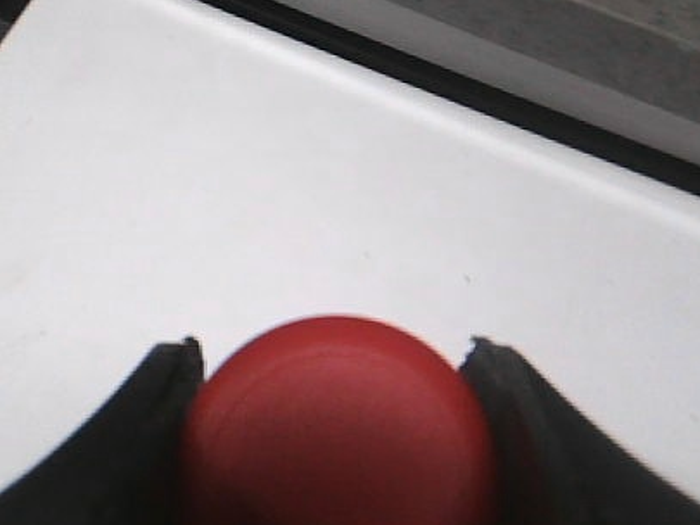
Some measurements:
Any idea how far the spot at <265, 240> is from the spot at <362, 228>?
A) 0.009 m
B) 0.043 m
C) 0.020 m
B

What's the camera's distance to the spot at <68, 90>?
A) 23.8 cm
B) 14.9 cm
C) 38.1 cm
C

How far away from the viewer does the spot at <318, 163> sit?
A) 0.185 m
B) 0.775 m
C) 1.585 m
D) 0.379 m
D

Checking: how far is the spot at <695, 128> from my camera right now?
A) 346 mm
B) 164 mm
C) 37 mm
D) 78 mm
A

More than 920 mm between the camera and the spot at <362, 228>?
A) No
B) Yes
A

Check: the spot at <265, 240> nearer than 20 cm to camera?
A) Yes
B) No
B

